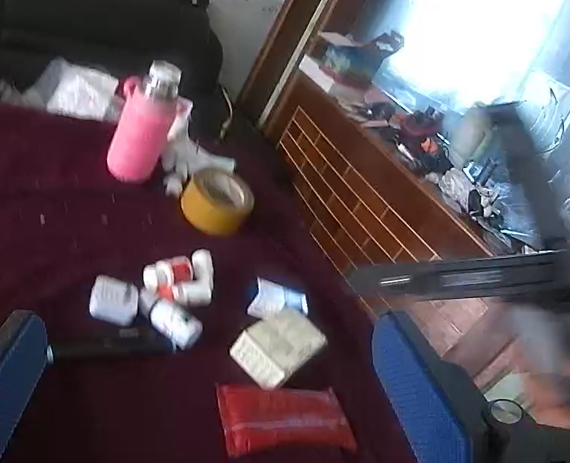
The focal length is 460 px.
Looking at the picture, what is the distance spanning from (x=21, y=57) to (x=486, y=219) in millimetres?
1456

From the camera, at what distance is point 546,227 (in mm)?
213

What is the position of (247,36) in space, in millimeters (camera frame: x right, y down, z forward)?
(-152, -881, 1934)

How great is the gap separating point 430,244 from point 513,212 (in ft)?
0.910

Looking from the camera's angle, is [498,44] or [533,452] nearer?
[533,452]

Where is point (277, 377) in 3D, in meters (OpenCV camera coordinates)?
(-0.004, 0.160, 0.486)

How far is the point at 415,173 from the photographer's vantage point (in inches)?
47.92

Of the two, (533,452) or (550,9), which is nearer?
(533,452)

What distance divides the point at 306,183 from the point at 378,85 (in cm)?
44.9

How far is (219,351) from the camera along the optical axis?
0.510 meters

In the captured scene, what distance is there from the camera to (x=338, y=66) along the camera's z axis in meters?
1.407

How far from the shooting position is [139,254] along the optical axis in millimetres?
561

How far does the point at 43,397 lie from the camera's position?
347mm

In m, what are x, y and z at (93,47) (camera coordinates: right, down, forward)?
(-0.642, -0.628, 1.365)

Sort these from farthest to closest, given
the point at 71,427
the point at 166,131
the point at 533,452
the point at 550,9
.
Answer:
the point at 550,9 > the point at 166,131 > the point at 71,427 > the point at 533,452

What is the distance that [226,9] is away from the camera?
1783mm

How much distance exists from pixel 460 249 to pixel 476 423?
43.14 inches

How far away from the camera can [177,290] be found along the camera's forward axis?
519mm

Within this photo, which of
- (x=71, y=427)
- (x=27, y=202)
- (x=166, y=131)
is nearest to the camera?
(x=71, y=427)

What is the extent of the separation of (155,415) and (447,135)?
1.210m

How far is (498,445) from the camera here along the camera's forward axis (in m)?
0.074

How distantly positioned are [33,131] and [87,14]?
0.916 m
